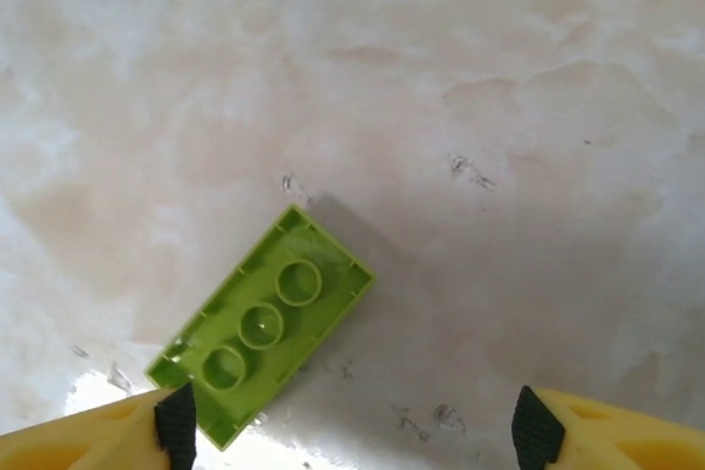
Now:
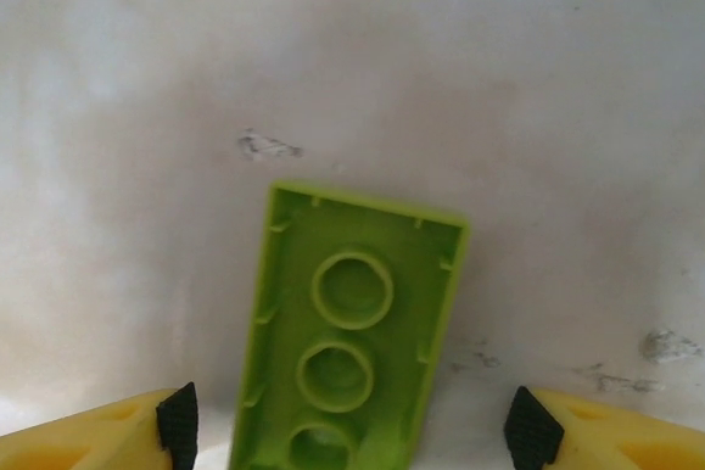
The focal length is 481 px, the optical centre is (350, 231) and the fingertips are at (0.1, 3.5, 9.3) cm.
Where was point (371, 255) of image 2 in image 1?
[318, 269]
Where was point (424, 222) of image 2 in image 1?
[354, 265]
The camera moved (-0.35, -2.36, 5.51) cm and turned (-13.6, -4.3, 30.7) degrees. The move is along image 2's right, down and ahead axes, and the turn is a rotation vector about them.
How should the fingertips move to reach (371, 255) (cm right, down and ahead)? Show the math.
Same point in image 1: (318, 269)
Lens distortion: small
Corrected for the turn = (318, 269) rotated by (13.6, 4.3, -30.7) degrees = (346, 161)
Shift in y = 161 − 255 = -94 px
Pixels from centre = 161 − 231 = -70 px
Depth = (focal length × move down − pixels from centre × move ahead) / shift = (481 × (-2.36) − (-70) × 5.51) / (-94) = (-1135.16 − (-385.7)) / (-94) = -749.46 / (-94) = 8.0 cm
Right of the camera = (x − centre x) × depth / focal length = (371 − 350) × 8.0 / 481 = 0.3 cm
Down from the camera = (y − centre y) × depth / focal length = (255 − 231) × 8.0 / 481 = 0.4 cm
Offset = (right, down, depth) − fingertips = (0.3, 0.4, 8.0) − (0.1, 3.5, 9.3) = (0.2, -3.1, -1.3) cm
Between the fingers? no
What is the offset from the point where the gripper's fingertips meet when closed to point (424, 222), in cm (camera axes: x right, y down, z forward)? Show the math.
Same point in image 1: (354, 265)
Lens distortion: small
Corrected for the turn = (354, 265) rotated by (13.6, 4.3, -30.7) degrees = (376, 139)
Shift in y = 139 − 222 = -83 px
Pixels from centre = 139 − 231 = -92 px
Depth = (focal length × move down − pixels from centre × move ahead) / shift = (481 × (-2.36) − (-92) × 5.51) / (-83) = (-1135.16 − (-506.92)) / (-83) = -628.24 / (-83) = 7.6 cm
Right of the camera = (x − centre x) × depth / focal length = (424 − 350) × 7.6 / 481 = 1.2 cm
Down from the camera = (y − centre y) × depth / focal length = (222 − 231) × 7.6 / 481 = -0.1 cm
Offset = (right, down, depth) − fingertips = (1.2, -0.1, 7.6) − (0.1, 3.5, 9.3) = (1.1, -3.6, -1.7) cm
Between the fingers? no
